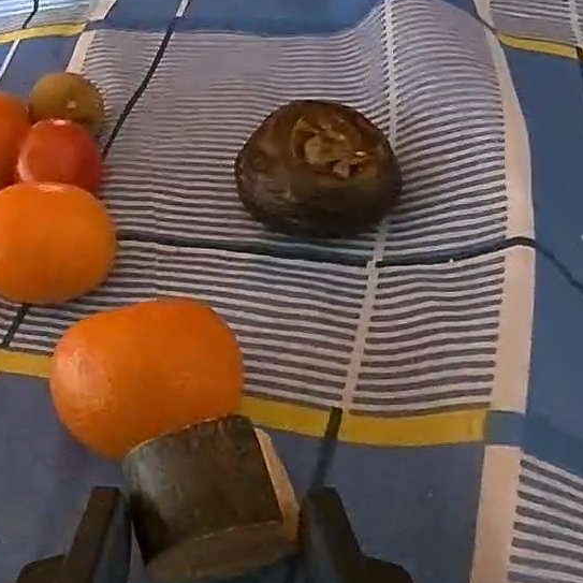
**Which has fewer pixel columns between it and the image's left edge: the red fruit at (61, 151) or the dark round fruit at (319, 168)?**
the red fruit

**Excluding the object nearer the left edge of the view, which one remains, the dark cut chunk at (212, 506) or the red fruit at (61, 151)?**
the dark cut chunk

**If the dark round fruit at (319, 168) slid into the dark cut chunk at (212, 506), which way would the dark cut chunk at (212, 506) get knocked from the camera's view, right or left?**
left

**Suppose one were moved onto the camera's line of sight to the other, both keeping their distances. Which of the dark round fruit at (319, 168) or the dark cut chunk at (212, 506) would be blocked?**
the dark round fruit

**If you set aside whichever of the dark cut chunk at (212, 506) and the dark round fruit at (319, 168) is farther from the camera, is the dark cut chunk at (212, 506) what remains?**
yes

